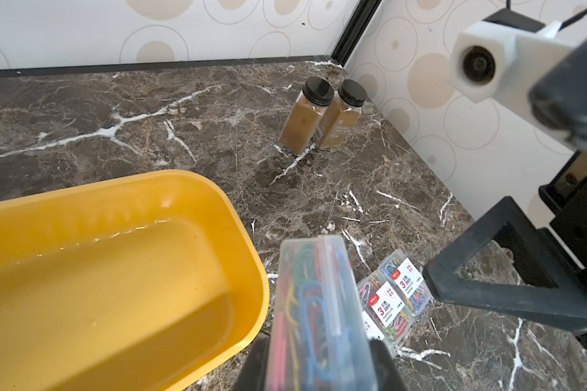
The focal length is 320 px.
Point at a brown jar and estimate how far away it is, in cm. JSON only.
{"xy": [317, 94], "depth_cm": 41.9}
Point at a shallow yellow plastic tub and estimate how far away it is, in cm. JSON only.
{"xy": [49, 309], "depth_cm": 25.1}
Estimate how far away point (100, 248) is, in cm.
29.2
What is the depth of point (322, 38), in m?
0.732
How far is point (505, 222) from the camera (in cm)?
17.3
